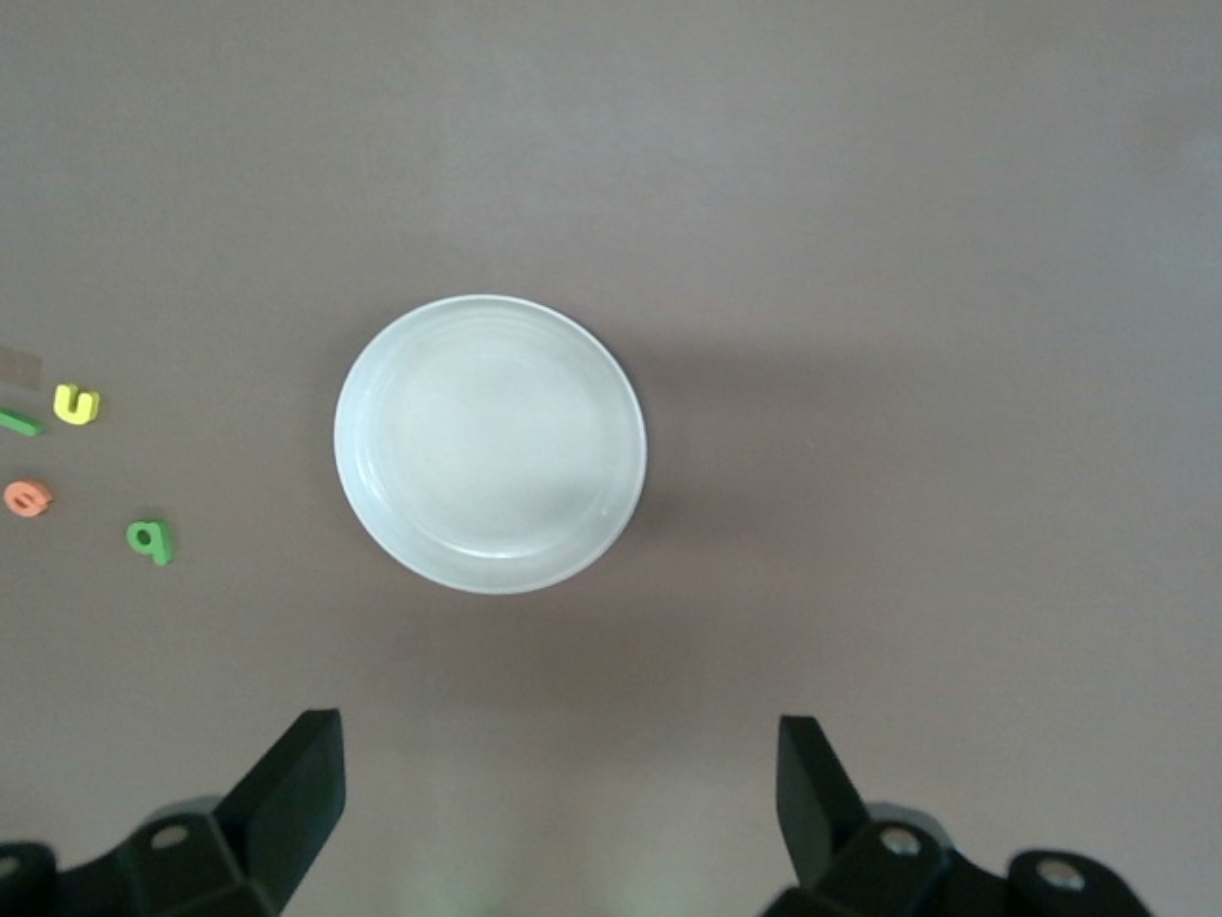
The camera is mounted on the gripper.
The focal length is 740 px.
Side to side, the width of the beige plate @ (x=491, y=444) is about 19.9 cm.
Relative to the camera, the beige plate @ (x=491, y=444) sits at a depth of 49.3 cm.
